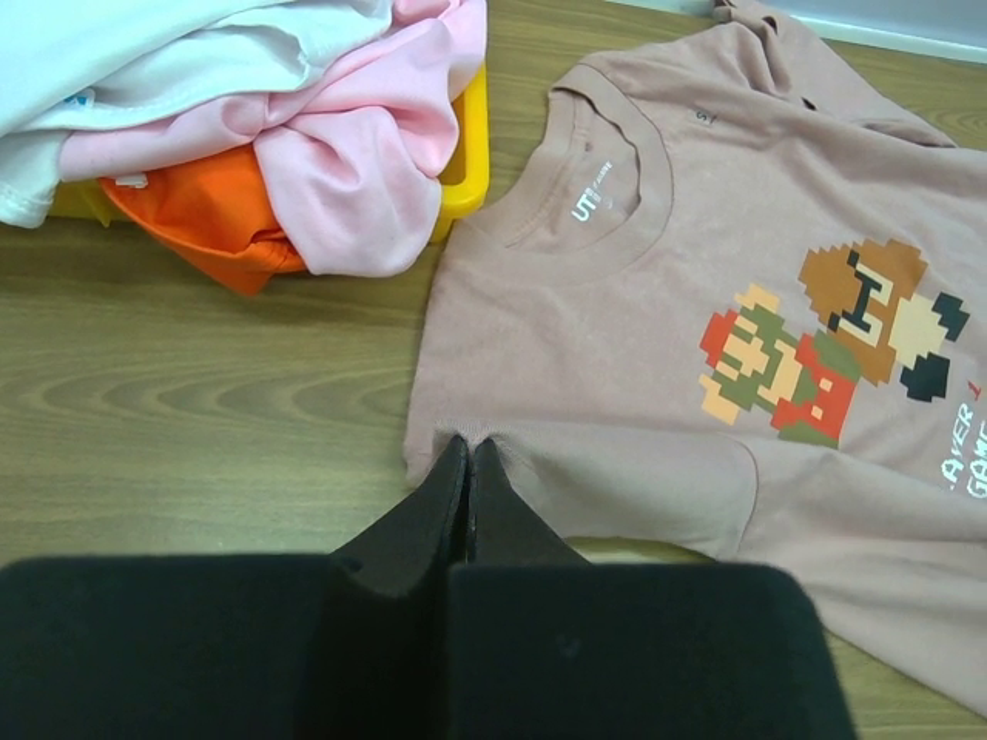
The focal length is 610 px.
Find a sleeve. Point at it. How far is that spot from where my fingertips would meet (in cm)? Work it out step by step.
Where the fingertips would meet: pixel (471, 453), depth ~ 14.9 cm
Sleeve: pixel (885, 548), depth ~ 33.7 cm
Forward = object depth - fingertip depth = 33.7 - 14.9 = 18.8 cm
Right of the fingertips ~ 22.6 cm
Down from the fingertips ~ 7.8 cm
Total distance = sqrt(forward**2 + right**2 + down**2) = sqrt(18.8**2 + 22.6**2 + 7.8**2) = 30.4 cm
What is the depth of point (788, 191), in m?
0.404
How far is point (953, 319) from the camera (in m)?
0.399
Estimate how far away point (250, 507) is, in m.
0.283
